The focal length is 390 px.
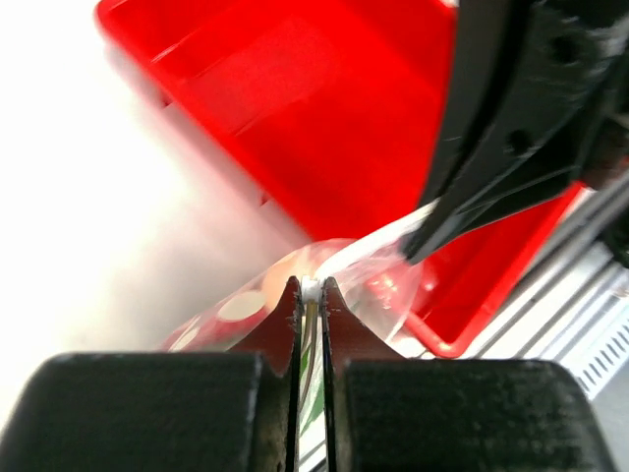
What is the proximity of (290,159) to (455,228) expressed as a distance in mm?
264

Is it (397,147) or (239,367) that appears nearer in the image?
(239,367)

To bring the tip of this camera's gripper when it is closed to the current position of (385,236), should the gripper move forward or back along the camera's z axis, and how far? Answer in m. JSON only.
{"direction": "forward", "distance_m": 0.022}

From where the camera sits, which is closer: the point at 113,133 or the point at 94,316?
the point at 94,316

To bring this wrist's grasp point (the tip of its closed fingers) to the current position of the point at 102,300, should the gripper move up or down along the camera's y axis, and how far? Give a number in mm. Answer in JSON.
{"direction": "down", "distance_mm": 38}

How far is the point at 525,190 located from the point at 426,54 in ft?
1.133

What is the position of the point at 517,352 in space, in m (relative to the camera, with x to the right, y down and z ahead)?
(0.210, 0.119, 0.401)

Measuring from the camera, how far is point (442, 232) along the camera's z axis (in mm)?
174

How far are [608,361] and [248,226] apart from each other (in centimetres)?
41.7

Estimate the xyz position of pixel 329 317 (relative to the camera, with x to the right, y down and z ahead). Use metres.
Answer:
(0.003, 0.021, 0.104)

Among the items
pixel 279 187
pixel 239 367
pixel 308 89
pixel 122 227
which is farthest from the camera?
pixel 308 89

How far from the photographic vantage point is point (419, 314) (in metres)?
0.389

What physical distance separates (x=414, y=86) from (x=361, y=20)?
107mm

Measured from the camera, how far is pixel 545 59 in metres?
0.112

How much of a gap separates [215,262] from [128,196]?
0.108 meters

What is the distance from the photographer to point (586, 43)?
0.331 feet

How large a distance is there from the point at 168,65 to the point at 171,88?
10.3 centimetres

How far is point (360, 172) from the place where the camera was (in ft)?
1.378

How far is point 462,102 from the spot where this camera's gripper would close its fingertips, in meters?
0.089

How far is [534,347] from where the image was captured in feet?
1.331

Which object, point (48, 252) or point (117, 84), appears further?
point (117, 84)

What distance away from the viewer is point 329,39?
457mm

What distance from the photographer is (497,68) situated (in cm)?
12.6

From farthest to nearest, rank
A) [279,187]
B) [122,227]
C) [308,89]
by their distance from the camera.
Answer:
[308,89], [122,227], [279,187]

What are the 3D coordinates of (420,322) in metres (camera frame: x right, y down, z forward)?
(0.085, 0.069, 0.318)

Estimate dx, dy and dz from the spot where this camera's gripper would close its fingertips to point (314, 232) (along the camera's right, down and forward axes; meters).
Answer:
(-0.001, -0.023, 0.174)

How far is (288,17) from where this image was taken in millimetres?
454
